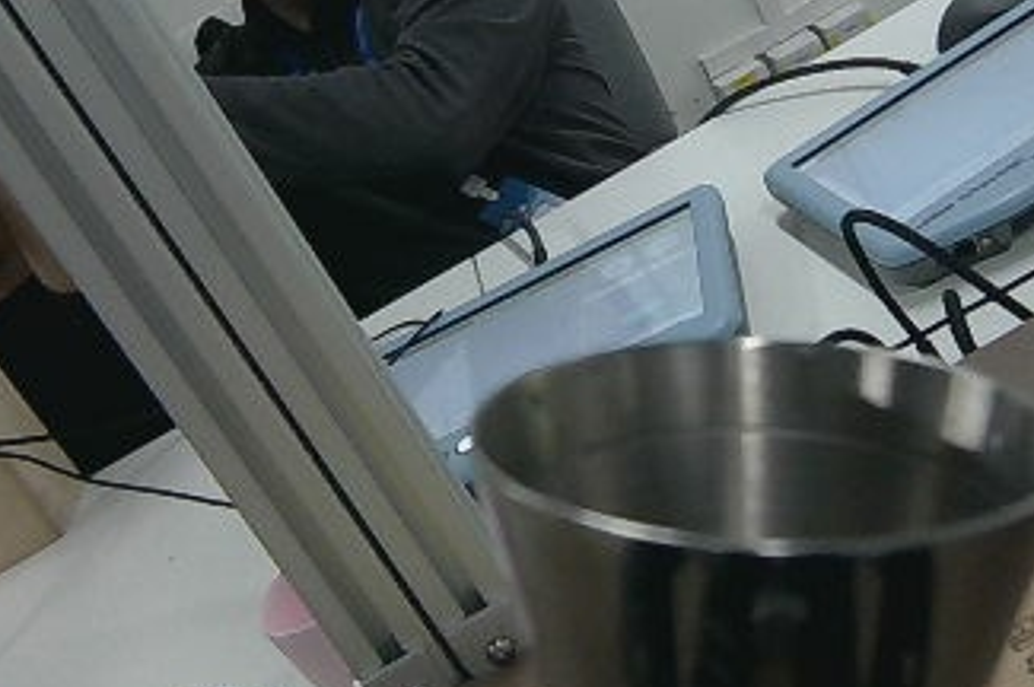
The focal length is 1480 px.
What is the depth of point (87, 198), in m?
0.450
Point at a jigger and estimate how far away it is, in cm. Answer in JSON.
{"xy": [771, 545], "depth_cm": 13.0}
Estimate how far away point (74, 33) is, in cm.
43.9
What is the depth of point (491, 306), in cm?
102.2
